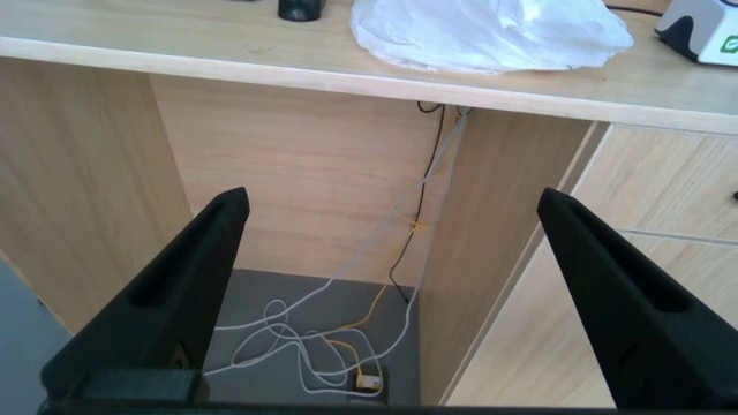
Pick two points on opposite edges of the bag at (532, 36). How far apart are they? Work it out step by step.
Actual size ≈ 23.9 cm
Edge pixels: (355, 36), (631, 36)
Size in pixels = 631 - 355 = 276 px
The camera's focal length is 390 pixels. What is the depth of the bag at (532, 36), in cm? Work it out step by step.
Distance from the camera = focal length × actual size / size in pixels = 390 × 23.9 / 276 = 33.8 cm
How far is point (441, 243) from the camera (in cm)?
98.3
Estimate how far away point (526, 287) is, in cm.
52.1
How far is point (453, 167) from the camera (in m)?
0.898
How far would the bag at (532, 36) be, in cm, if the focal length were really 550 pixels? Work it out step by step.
Distance from the camera = focal length × actual size / size in pixels = 550 × 23.9 / 276 = 47.6 cm
